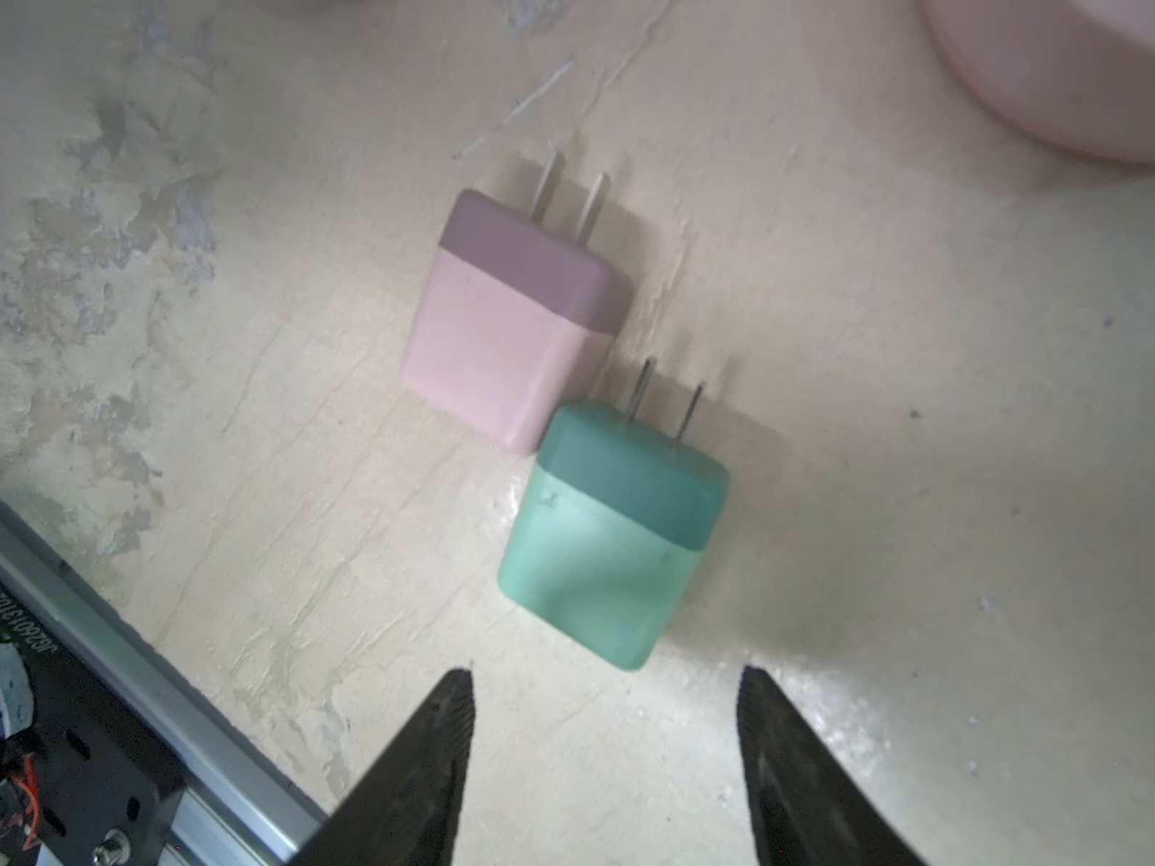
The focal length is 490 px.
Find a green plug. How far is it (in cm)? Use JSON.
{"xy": [611, 540], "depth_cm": 10.3}
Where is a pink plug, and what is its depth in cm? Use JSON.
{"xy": [514, 322], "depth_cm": 10.5}
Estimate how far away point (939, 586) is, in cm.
11.0
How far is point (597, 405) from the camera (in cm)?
11.9
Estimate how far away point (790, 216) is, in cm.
11.3
